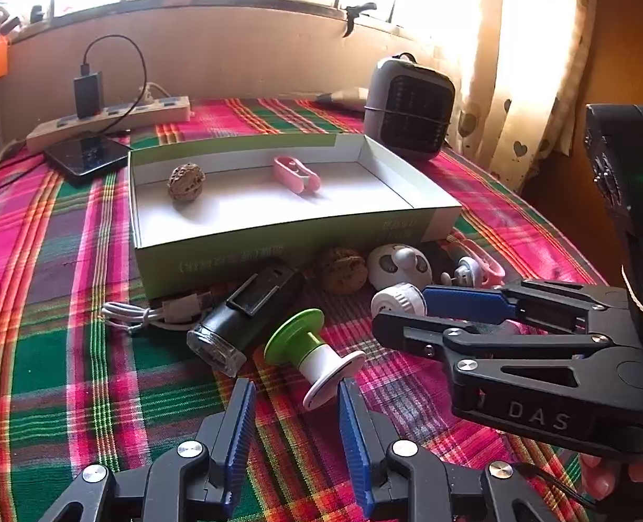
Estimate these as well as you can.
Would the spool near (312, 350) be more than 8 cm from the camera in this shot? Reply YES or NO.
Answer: YES
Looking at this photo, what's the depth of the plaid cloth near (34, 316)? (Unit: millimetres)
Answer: 131 mm
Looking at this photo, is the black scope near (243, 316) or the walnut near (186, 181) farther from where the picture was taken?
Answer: the walnut
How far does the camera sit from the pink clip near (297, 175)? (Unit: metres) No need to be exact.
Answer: 0.26 m
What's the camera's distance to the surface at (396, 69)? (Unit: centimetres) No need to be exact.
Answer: 33 cm
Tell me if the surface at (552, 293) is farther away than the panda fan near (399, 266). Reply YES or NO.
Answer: NO
